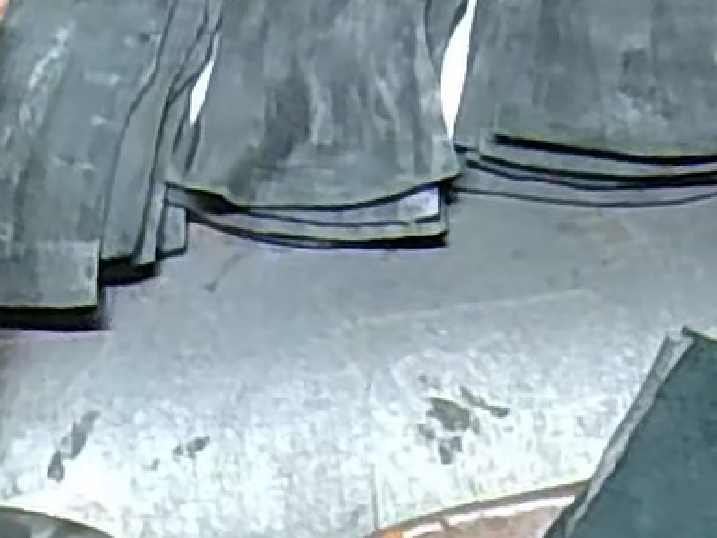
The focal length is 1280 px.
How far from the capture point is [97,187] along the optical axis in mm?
454

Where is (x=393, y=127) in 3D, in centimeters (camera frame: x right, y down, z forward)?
(1.3, -5.2, 46.6)

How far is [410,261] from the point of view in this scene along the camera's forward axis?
447 millimetres

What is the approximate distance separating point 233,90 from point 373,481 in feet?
0.524

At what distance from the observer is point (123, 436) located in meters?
0.419

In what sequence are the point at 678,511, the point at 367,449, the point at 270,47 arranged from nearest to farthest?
the point at 678,511, the point at 367,449, the point at 270,47

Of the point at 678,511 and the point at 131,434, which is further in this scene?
the point at 131,434

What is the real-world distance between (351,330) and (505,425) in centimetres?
6.1

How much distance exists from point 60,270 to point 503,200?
6.18 inches

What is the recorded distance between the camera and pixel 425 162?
457mm

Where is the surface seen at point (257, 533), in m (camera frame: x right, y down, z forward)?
(-0.031, 0.081, 0.399)

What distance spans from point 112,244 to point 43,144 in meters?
0.049

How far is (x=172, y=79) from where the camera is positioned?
1.590 ft

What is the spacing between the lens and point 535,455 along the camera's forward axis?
1.334 ft

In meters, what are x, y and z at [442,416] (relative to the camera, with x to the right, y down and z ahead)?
(0.027, 0.047, 0.415)

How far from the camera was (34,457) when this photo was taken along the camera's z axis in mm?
415

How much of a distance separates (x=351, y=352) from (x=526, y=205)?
0.277ft

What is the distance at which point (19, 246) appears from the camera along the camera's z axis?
442mm

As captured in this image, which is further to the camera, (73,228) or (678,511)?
(73,228)

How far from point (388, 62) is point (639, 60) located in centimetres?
9.3

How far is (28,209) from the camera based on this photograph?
0.448m

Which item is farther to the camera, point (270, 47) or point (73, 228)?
point (270, 47)

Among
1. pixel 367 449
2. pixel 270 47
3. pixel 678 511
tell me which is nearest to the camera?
pixel 678 511
